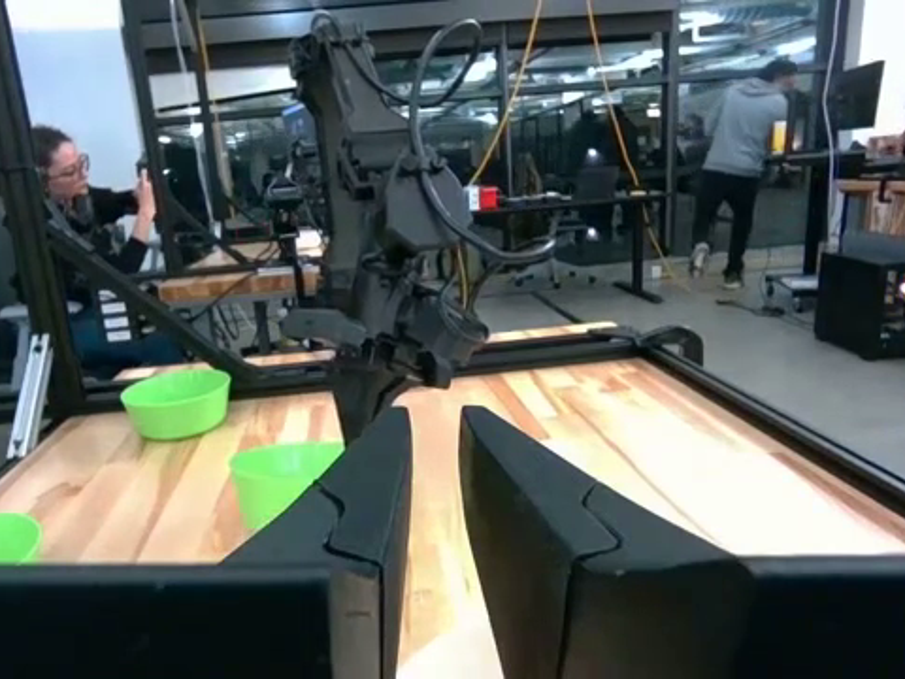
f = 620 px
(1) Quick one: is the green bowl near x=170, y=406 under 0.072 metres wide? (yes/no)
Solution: No.
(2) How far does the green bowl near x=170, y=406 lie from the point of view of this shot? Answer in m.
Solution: ~0.642 metres.
